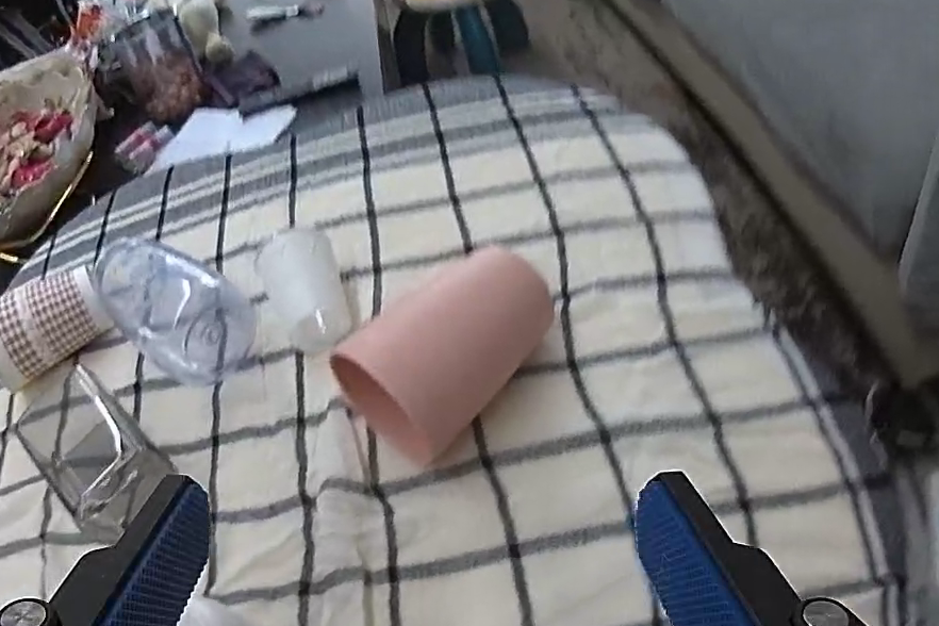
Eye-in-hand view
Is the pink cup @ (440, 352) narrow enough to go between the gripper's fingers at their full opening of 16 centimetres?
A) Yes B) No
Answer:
A)
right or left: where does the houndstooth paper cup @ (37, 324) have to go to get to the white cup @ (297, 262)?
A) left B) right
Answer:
B)
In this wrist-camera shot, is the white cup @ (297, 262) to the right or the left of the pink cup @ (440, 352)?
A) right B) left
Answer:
B)
